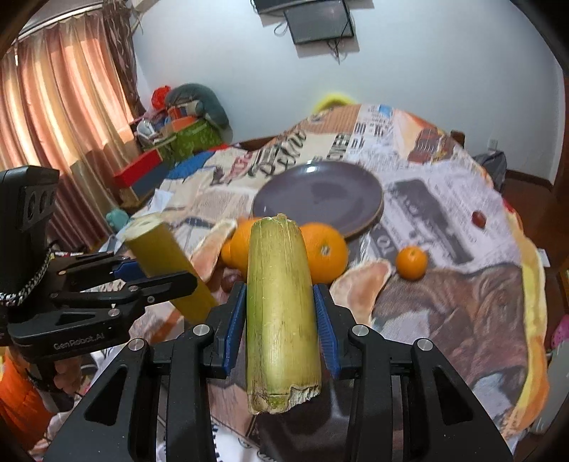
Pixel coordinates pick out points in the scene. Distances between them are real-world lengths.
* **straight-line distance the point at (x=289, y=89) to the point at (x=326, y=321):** 163.2 cm
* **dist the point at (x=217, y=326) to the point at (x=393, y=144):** 56.4 cm
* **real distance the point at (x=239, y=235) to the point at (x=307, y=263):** 11.3 cm
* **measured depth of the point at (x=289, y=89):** 131.2 cm
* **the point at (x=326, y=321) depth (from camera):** 8.4 cm
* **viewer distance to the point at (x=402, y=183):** 30.2 cm
